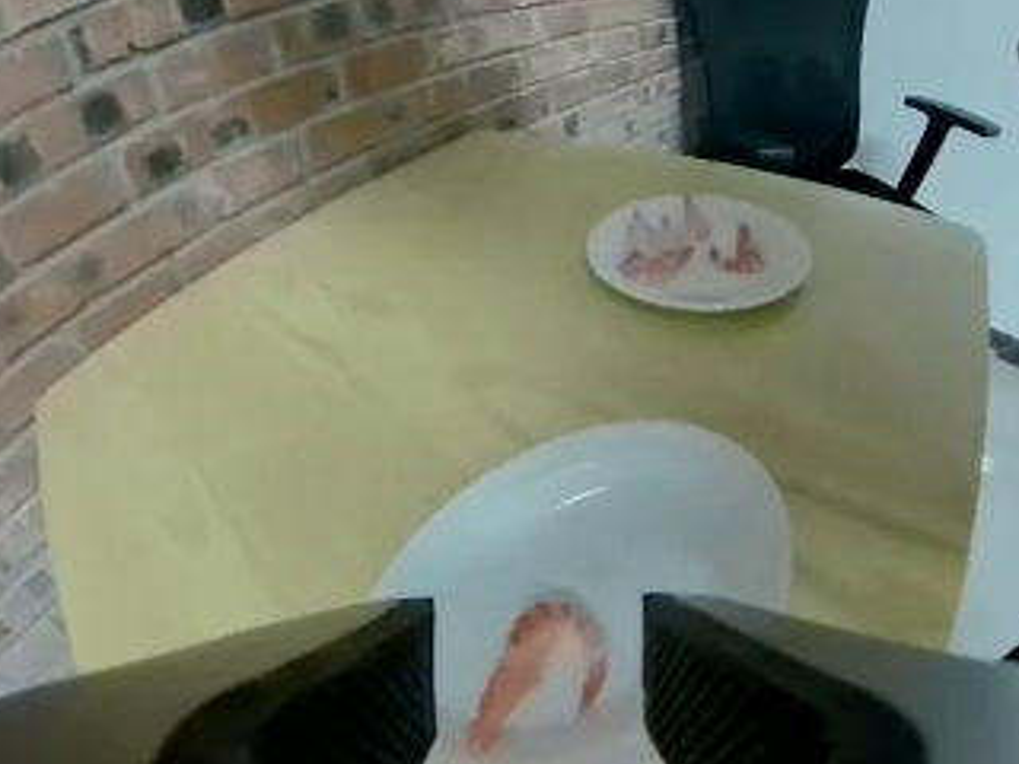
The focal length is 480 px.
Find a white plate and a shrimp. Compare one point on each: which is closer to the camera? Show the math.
White plate: pixel (679, 253), depth ≈ 32.6 cm
Shrimp: pixel (546, 625), depth ≈ 16.2 cm
Depths: 16.2 < 32.6
Closer to the camera: shrimp
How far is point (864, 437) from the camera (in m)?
0.20
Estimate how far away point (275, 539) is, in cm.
20.5
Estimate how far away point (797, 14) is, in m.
0.89
